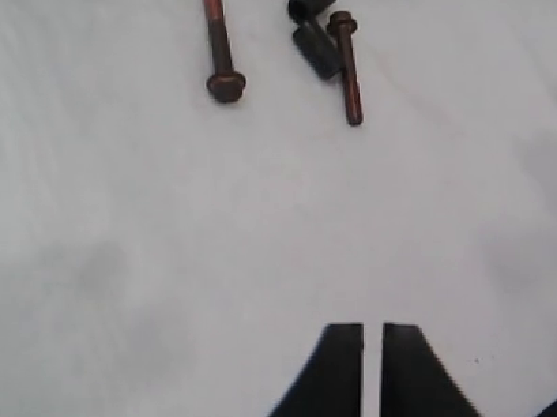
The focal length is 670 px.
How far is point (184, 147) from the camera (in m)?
0.333
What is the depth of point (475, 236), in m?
0.435
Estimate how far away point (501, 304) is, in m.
0.425
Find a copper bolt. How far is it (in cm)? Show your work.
Pixel: (342, 25)
Endpoints: (341, 11), (348, 121)
Apparent size = √((348 - 341)² + (121 - 11)²) = 110 px
True size ≈ 7.1 cm
Distance = focal length · true size / apparent size = 670 · 7.1 / 110 = 43.2 cm
